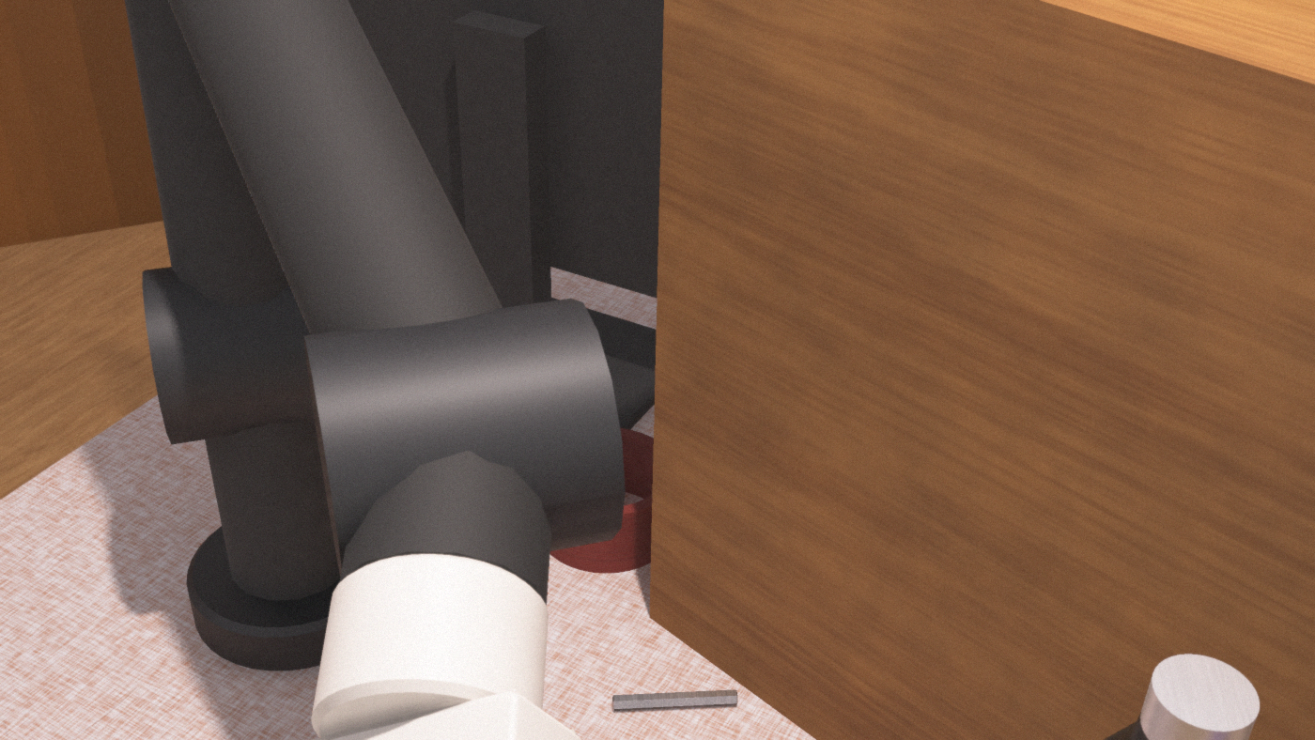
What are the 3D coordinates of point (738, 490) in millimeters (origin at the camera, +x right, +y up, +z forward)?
(43, -64, 761)

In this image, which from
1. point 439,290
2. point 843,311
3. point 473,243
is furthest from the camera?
point 473,243

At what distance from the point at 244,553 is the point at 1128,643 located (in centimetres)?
48.4

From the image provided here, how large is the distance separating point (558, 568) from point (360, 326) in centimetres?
41.3

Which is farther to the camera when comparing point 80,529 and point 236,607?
point 80,529

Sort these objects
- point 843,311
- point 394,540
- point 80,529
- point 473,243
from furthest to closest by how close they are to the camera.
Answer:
point 473,243 > point 80,529 > point 843,311 > point 394,540

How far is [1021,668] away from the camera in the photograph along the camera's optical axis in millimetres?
658

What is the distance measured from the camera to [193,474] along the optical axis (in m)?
0.98

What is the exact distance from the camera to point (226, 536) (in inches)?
32.39

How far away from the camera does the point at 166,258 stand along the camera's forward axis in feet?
9.86

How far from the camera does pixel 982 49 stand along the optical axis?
543 millimetres

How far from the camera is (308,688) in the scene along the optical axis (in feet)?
2.70

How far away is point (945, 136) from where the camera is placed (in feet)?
1.87

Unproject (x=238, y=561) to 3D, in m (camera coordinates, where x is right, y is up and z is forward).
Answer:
(-0.242, -0.110, 0.825)

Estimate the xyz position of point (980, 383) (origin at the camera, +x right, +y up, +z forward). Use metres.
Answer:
(0.138, -0.006, 0.609)

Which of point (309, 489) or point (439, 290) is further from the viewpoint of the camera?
point (309, 489)

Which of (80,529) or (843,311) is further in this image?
(80,529)

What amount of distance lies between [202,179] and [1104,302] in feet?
1.43

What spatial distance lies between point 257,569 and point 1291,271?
1.888 ft

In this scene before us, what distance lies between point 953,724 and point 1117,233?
289 millimetres

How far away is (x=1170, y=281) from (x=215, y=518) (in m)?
0.65

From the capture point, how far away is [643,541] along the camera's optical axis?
2.960 ft

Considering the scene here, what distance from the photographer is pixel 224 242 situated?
0.72m
